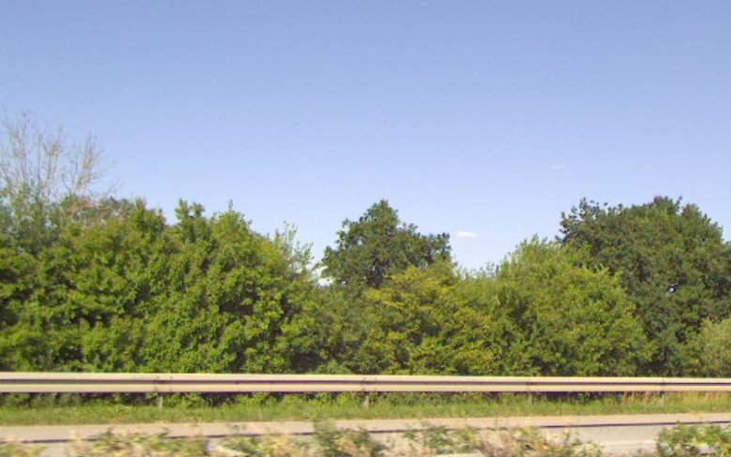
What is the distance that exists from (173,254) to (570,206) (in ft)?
108

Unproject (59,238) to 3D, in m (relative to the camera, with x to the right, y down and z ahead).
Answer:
(-6.40, 0.24, 19.68)

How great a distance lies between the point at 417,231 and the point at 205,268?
35.2m

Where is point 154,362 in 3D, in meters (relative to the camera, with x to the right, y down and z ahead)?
(-4.18, 2.58, 18.29)

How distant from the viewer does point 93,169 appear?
31.3 meters

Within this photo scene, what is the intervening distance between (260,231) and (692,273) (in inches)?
1684

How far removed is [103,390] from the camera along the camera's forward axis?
18398mm

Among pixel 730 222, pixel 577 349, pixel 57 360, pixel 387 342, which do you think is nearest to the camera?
pixel 57 360

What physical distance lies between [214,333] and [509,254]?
390 inches

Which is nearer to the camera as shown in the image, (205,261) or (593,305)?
(205,261)

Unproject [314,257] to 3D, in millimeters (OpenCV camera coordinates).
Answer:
(-1285, 712, 23516)

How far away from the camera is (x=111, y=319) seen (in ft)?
57.6

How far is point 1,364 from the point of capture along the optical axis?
17.1 metres

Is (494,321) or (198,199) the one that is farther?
(494,321)

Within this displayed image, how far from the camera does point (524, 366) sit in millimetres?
22685

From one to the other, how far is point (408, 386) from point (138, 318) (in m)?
6.35

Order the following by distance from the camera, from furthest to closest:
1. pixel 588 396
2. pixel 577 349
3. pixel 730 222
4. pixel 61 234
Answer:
pixel 730 222 → pixel 577 349 → pixel 588 396 → pixel 61 234

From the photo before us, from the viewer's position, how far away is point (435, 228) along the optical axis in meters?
54.6

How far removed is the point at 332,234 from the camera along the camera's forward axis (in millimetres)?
57813

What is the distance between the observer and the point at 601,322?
80.7 feet

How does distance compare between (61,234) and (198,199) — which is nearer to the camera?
(61,234)

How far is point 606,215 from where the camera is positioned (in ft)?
153

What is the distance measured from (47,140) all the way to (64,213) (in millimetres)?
11590
